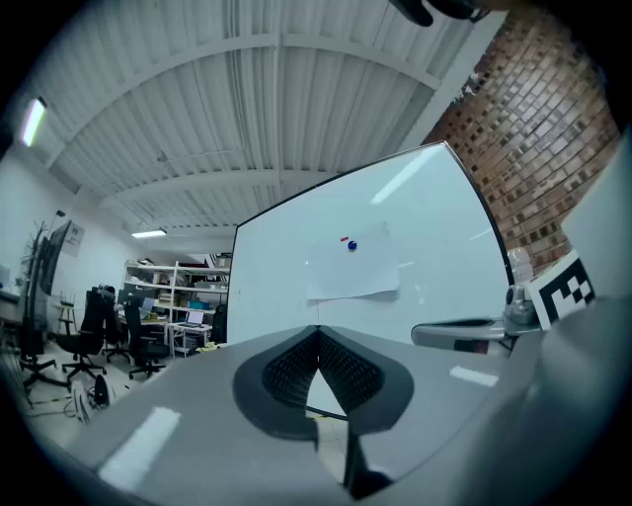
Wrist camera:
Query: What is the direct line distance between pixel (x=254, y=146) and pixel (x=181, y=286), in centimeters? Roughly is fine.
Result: around 299 centimeters
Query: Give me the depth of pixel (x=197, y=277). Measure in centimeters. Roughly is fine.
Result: around 285 centimeters
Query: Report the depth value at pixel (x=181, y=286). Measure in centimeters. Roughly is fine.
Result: around 243 centimeters
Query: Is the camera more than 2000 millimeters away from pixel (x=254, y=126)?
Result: nope
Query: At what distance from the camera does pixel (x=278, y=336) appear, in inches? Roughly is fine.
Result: around 4 inches
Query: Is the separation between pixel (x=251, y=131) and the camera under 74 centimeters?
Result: nope
